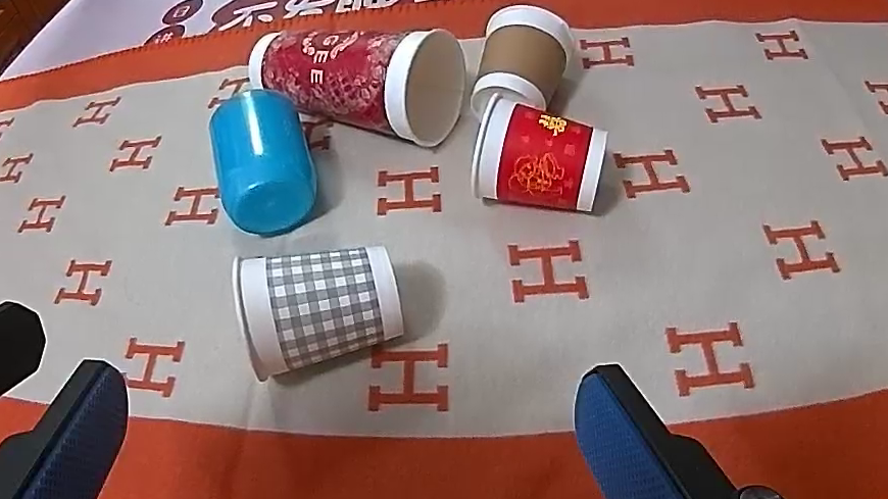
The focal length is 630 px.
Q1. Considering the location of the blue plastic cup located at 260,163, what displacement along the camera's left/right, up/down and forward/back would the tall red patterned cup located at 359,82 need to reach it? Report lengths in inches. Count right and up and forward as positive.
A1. [-2.7, -2.4, -0.7]

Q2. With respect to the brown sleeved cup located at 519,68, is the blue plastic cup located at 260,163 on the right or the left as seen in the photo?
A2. left

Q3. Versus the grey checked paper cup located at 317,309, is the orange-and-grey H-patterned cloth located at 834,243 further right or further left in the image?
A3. right

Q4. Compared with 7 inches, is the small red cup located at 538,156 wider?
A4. no

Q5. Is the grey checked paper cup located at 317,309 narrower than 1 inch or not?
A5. no

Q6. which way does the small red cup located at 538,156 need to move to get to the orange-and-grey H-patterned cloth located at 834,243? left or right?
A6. right

